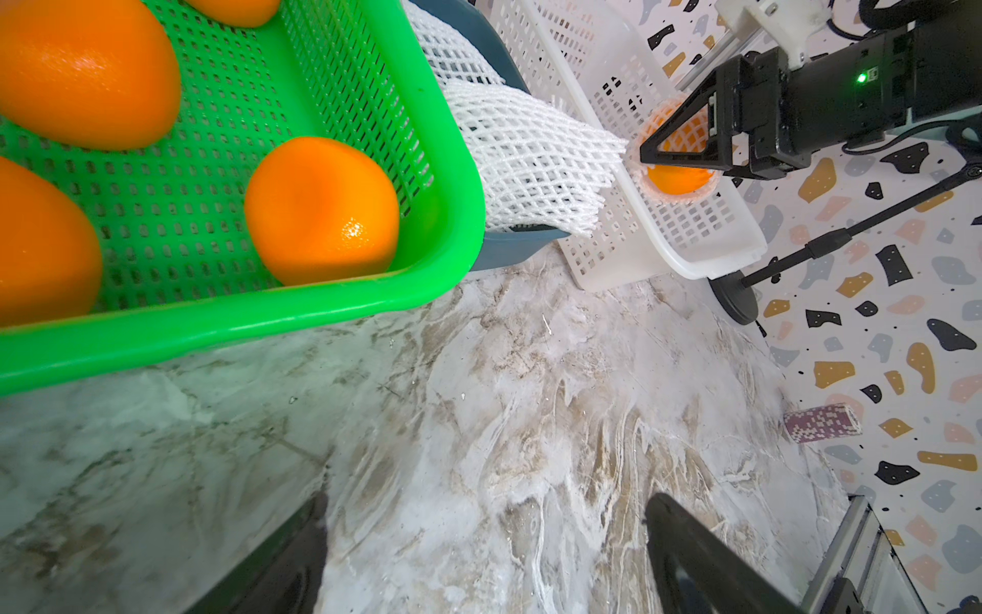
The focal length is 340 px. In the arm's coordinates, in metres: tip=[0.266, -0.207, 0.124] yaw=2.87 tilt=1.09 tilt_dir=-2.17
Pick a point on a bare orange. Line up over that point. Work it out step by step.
Bare orange: pixel (322, 203)
Spot straight below the gripper: (371, 523)
Error right in the image ≈ -0.062 m
Error up in the image ≈ 0.114 m
Image right, in the arm's axes = (cos(yaw), sin(yaw)) = (cos(2.87), sin(2.87)) = (-0.963, 0.268)
Image up, in the arm's axes = (-sin(yaw), cos(yaw)) = (-0.268, -0.963)
Move = error right × image right + error up × image up = -0.062 × (-0.963, 0.268) + 0.114 × (-0.268, -0.963) = (0.029, -0.126) m
New position = tip + move = (0.266, -0.207) + (0.029, -0.126) = (0.295, -0.333) m
Length of the move = √(0.029² + (-0.126)²) = 0.129 m
Lined up already (within 0.02 m)? 0.129 ≥ 0.02, so no
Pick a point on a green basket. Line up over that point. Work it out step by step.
Green basket: pixel (329, 73)
Spot straight below the gripper: (371, 523)
Error right in the image ≈ -0.081 m
Error up in the image ≈ 0.236 m
Image right, in the arm's axes = (cos(yaw), sin(yaw)) = (cos(2.87), sin(2.87)) = (-0.963, 0.268)
Image up, in the arm's axes = (-sin(yaw), cos(yaw)) = (-0.268, -0.963)
Move = error right × image right + error up × image up = -0.081 × (-0.963, 0.268) + 0.236 × (-0.268, -0.963) = (0.015, -0.249) m
New position = tip + move = (0.266, -0.207) + (0.015, -0.249) = (0.281, -0.456) m
Length of the move = √(0.015² + (-0.249)²) = 0.249 m
Lined up already (within 0.02 m)? 0.249 ≥ 0.02, so no
